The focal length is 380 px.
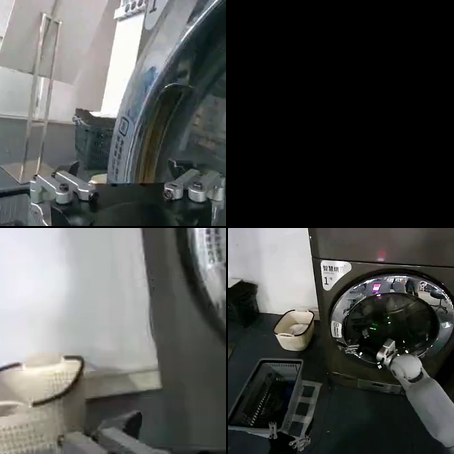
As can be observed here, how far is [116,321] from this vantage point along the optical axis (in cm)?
129.5

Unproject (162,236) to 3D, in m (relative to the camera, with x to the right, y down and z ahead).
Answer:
(0.076, -0.161, 0.574)

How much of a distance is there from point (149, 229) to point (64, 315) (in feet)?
2.403

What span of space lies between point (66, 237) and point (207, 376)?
776 mm

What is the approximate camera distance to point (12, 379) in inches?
42.88

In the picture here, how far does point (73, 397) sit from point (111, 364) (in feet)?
1.329

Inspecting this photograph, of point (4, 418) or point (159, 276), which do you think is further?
point (4, 418)

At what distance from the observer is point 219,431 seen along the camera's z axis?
613mm

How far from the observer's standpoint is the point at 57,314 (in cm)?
127.1

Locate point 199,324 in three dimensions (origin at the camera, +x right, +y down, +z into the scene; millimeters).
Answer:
(137, -25, 588)

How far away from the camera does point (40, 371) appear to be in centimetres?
110.6

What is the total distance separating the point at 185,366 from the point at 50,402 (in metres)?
0.393

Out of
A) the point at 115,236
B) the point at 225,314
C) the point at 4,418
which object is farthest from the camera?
the point at 115,236

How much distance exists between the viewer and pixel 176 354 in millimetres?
601

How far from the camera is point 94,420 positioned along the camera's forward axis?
120.4 centimetres

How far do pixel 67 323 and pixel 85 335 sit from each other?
68 millimetres

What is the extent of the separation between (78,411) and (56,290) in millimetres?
449

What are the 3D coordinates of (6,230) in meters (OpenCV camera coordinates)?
(-0.301, -0.324, 1.200)

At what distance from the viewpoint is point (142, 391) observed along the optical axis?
1359 mm

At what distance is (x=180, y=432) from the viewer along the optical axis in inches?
24.49

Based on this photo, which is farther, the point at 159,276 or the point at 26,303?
the point at 26,303

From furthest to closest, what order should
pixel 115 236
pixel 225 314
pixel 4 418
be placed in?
pixel 115 236 → pixel 4 418 → pixel 225 314
